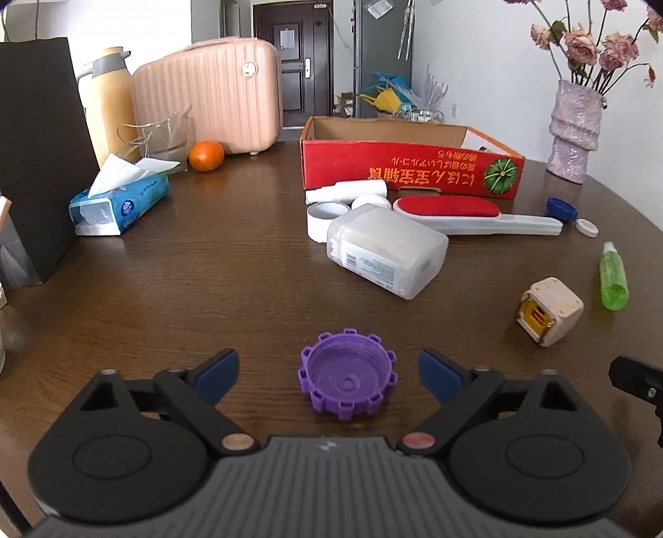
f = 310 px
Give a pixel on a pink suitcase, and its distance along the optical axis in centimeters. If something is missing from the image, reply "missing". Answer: (216,95), 47 centimeters
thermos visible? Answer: yes
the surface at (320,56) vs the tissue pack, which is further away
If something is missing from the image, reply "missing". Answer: the surface at (320,56)
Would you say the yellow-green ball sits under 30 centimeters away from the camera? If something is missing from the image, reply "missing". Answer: missing
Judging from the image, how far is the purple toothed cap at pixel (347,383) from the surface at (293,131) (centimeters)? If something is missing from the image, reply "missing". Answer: 465 centimeters
